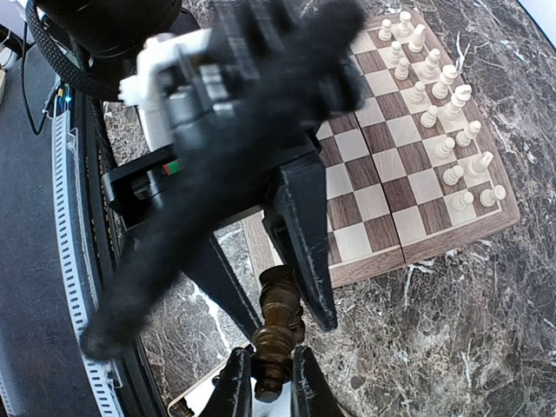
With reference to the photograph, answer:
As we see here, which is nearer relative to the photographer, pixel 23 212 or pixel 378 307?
pixel 378 307

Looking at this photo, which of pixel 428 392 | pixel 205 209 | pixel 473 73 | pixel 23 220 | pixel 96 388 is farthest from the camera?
pixel 23 220

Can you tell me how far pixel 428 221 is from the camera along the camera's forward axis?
0.258m

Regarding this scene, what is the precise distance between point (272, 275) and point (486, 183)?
0.256 m

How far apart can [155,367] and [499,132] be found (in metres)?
0.510

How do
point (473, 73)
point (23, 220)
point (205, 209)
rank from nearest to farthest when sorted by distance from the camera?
point (205, 209), point (473, 73), point (23, 220)

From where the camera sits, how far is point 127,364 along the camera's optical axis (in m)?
0.327

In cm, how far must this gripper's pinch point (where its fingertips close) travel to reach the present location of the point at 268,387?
1.6

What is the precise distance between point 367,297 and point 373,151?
0.147 meters

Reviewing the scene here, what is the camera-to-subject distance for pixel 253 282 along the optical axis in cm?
31.2

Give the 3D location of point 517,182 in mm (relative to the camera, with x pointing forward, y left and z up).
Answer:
(262, -287, 31)

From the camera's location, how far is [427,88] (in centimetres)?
27.8

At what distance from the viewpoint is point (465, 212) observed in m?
0.250

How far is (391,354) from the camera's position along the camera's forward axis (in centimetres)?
26.7

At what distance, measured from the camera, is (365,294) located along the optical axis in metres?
0.284

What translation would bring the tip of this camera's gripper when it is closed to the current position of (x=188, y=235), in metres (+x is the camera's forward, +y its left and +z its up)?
(0.011, 0.029, 0.042)

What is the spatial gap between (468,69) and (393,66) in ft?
0.381

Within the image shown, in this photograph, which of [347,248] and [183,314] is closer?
[347,248]

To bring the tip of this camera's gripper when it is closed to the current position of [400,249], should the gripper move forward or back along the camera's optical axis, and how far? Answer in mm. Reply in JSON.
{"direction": "forward", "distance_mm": 166}

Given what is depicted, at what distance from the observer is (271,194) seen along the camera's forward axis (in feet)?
0.436

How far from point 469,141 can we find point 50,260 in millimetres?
585

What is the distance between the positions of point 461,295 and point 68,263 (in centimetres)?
51.5

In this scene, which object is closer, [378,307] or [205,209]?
[205,209]

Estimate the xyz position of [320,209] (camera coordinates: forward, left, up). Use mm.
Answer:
(122, -21, 0)

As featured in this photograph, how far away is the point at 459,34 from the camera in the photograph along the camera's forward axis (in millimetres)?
302

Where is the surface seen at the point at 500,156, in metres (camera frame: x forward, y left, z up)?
(0.271, -0.268, 0.061)

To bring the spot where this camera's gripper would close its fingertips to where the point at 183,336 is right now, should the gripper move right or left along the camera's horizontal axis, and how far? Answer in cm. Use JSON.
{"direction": "left", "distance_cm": 10.1}
